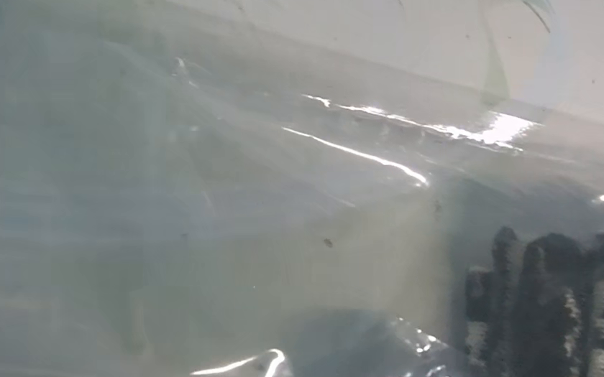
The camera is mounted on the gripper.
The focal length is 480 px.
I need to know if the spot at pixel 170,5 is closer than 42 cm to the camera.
Yes.
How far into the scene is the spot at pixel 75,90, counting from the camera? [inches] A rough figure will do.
I'd say 7 in.
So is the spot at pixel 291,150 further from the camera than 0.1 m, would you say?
Yes.
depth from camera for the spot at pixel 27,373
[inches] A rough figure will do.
Close to 6 in.
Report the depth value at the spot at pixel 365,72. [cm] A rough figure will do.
Estimated at 19 cm.
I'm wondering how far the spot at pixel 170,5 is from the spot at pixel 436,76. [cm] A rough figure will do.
Just about 11 cm.
